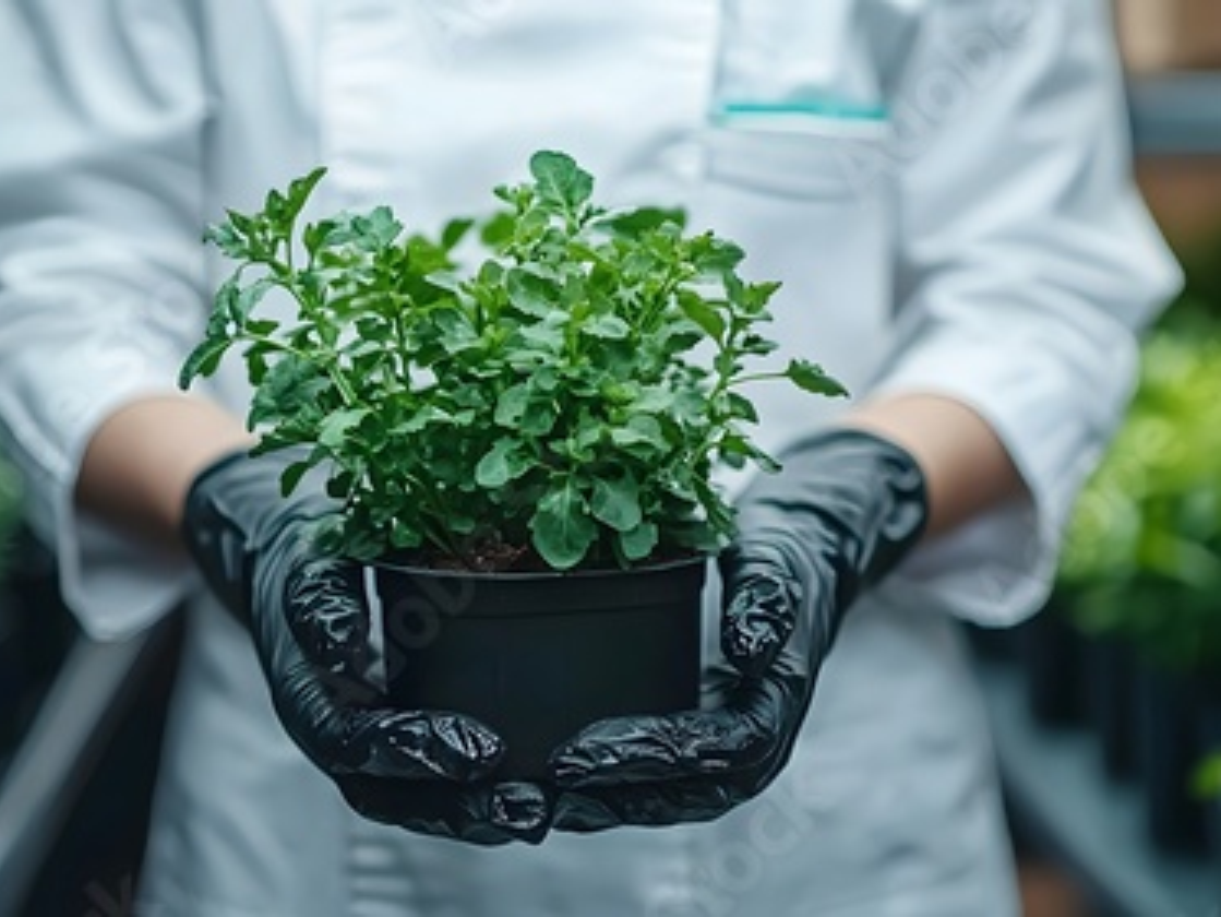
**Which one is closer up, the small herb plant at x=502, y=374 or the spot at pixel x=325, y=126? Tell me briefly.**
That would be the small herb plant at x=502, y=374.

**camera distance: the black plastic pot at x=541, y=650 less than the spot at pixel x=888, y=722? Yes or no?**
Yes

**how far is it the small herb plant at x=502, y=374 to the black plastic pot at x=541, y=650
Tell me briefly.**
0.3 ft

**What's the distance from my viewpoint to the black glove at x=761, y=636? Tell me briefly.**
Looks like 4.7 ft.

